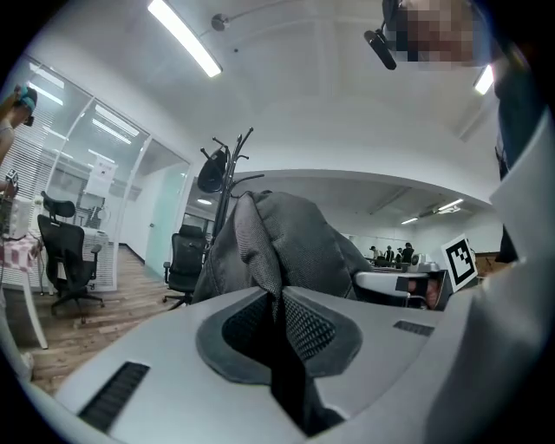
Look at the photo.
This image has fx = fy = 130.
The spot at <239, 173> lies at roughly 2.01 m from the camera.
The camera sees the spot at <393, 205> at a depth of 4.33 m.
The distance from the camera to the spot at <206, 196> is 4.41 m.
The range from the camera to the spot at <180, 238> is 1.62 m.
